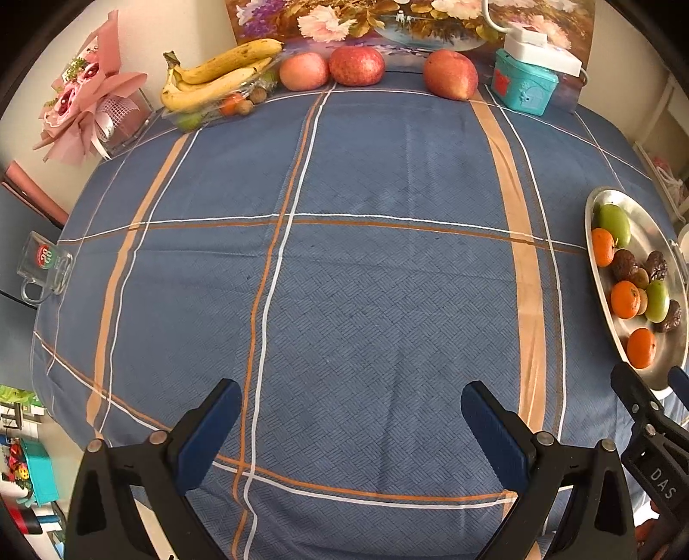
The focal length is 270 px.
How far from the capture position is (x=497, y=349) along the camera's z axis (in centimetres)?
17.1

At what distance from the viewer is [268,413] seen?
175 mm

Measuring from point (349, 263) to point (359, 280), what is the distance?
0.64 inches

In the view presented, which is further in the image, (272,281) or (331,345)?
(272,281)

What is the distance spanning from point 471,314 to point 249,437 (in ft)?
0.617

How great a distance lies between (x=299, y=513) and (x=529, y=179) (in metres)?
0.366

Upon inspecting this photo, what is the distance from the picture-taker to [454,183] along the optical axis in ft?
0.710

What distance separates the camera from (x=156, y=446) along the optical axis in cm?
5.6

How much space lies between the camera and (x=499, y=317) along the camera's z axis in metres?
0.178

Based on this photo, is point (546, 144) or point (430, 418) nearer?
point (430, 418)

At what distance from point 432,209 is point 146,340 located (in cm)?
29.6

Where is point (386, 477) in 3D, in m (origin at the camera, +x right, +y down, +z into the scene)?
(0.026, 0.119, 0.152)

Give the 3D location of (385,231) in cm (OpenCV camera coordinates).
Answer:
(3.0, -5.8, 20.9)

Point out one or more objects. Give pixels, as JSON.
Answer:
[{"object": "pink bouquet", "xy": [86, 103]}, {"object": "clear mug", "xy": [44, 270]}, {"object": "teal box", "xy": [522, 87]}]

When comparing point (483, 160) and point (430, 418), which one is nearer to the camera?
point (430, 418)

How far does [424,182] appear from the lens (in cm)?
22.0

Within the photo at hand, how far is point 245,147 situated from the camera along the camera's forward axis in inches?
10.49

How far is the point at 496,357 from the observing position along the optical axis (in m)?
0.169
